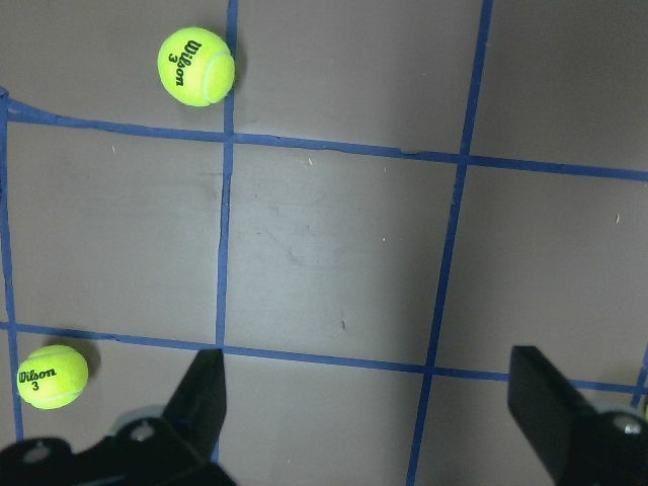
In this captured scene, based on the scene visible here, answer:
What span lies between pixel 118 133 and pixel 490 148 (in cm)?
37.9

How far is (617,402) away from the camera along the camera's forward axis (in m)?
0.544

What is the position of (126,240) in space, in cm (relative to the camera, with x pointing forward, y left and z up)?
(51.4, 22.4, 0.1)

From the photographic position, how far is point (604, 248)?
50.0 cm

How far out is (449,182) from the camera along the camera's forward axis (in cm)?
48.8

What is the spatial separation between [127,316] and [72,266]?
80mm

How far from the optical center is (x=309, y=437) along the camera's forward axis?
22.38 inches

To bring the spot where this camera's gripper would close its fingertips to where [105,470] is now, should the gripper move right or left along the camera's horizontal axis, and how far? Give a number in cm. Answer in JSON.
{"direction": "left", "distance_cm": 5.7}

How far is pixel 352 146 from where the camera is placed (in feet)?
1.583

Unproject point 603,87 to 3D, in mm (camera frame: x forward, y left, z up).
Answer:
(461, -265, 150)

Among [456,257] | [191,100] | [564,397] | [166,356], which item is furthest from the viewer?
[166,356]

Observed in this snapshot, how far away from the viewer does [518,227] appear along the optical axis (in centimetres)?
49.7

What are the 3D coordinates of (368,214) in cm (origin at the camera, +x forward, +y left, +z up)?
(49.9, -3.7, 2.9)

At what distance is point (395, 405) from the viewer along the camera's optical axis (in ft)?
1.817

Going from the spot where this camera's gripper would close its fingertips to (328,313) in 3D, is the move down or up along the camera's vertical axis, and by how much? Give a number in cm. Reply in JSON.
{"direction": "down", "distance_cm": 4.2}

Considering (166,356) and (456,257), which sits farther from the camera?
(166,356)

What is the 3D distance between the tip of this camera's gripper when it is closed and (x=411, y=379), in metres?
0.412

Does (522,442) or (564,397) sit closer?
(564,397)

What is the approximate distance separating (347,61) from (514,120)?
17.6 centimetres

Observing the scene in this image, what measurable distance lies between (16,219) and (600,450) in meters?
0.581

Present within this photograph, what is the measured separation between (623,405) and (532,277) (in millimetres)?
196

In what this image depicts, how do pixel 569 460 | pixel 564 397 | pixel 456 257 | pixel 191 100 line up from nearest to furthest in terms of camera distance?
pixel 569 460
pixel 564 397
pixel 191 100
pixel 456 257

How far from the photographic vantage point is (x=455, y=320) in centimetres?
52.5

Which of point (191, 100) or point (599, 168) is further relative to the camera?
point (599, 168)

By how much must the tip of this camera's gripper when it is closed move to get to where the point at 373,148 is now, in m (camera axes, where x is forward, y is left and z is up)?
(0.323, -0.030, 0.133)

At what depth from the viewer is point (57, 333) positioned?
1.787 feet

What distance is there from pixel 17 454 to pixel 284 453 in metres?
0.530
